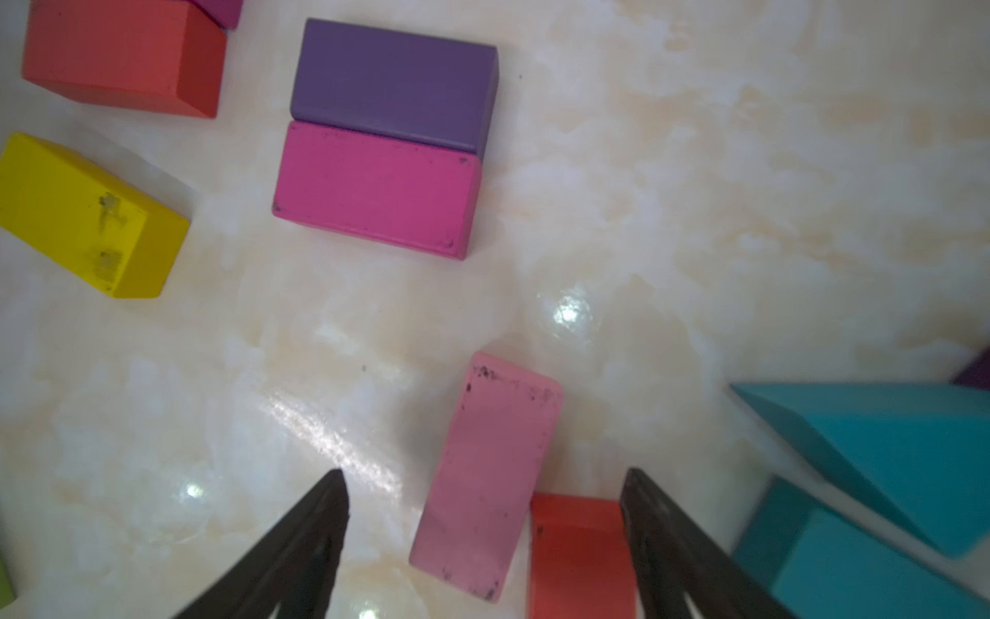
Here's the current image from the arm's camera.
Determine whether the pink block at (472, 521) is narrower than 5 cm.
Options: Yes | No
=> Yes
I need to know which of the teal brick at (823, 566) and the small red block at (132, 54) is farther from the camera.
Options: the teal brick | the small red block
=> the small red block
Compute the depth of the teal triangle at (895, 441) in camera coordinates.
Options: 7.5 cm | 4.4 cm
=> 7.5 cm
Measure the pink block at (472, 521) for me, longest side.
Options: 4.5 cm | 6.3 cm
=> 6.3 cm
Tell me the distance from the viewpoint to the pink block at (472, 521).
Options: 19.1 cm | 5.3 cm | 2.8 cm | 10.1 cm
=> 10.1 cm
